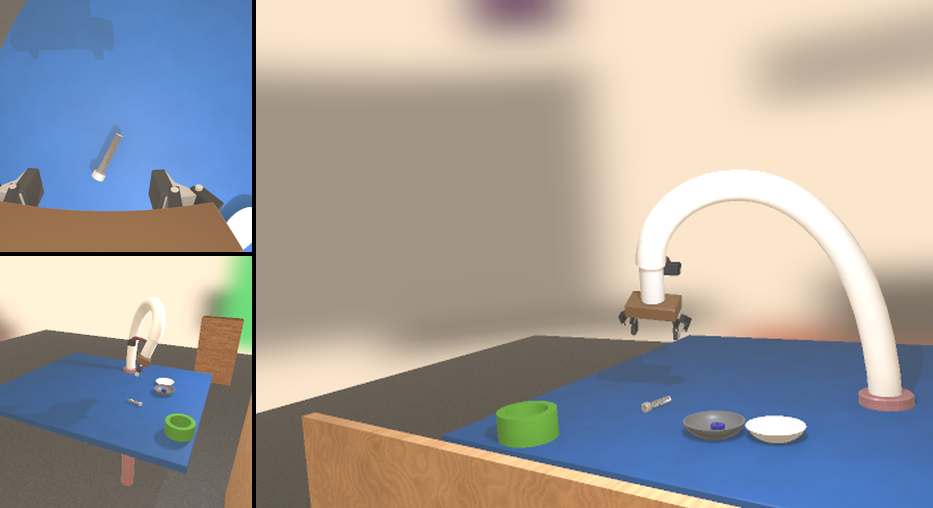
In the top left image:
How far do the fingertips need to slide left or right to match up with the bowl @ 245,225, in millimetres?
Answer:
Roughly 254 mm to the right.
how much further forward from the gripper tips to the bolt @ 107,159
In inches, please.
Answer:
The bolt @ 107,159: 4.8 in.
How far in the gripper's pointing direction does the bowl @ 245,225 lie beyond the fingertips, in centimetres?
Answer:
5.1 cm from the fingertips.
